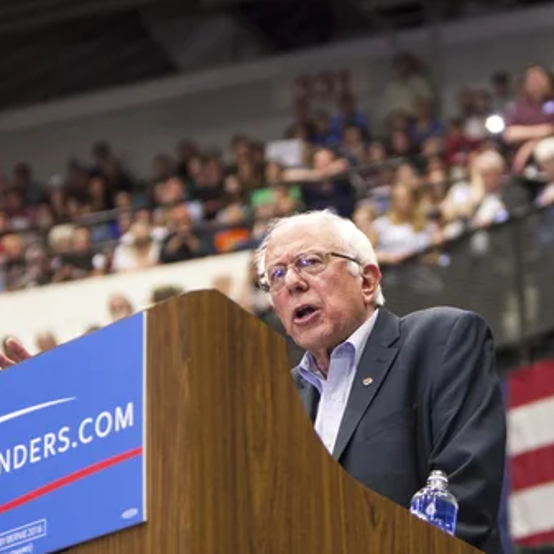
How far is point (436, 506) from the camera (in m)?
3.19
